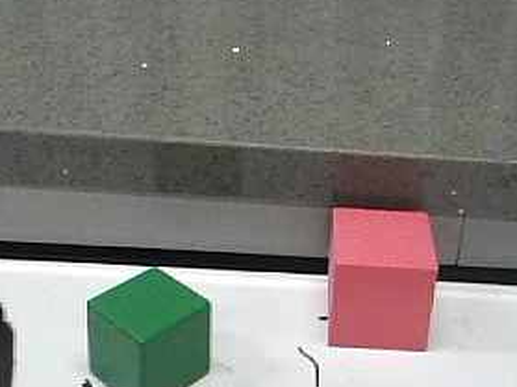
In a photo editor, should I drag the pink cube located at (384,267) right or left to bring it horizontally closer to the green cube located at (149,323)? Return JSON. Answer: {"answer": "left"}
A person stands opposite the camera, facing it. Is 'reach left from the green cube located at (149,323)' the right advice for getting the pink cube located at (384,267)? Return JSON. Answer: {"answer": "yes"}
